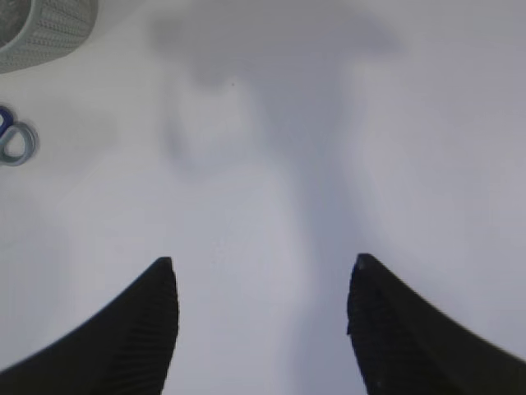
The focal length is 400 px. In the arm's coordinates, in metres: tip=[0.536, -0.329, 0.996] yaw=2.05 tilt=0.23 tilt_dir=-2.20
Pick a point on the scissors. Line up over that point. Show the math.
Scissors: pixel (10, 127)
Where the gripper would land: (282, 159)
Gap right in the picture ≈ -0.211 m
Gap up in the picture ≈ 0.023 m
Picture right, in the arm's axes = (cos(yaw), sin(yaw)) = (cos(2.05), sin(2.05)) = (-0.461, 0.887)
Picture up, in the arm's axes = (-sin(yaw), cos(yaw)) = (-0.887, -0.461)
Move = gap right × picture right + gap up × picture up = -0.211 × (-0.461, 0.887) + 0.023 × (-0.887, -0.461) = (0.077, -0.198) m
Target = tip + move = (0.536, -0.329) + (0.077, -0.198) = (0.613, -0.527) m
Length of the move = √(0.077² + (-0.198)²) = 0.212 m
Lined up to begin with (within 0.02 m)? 0.212 ≥ 0.02, so no
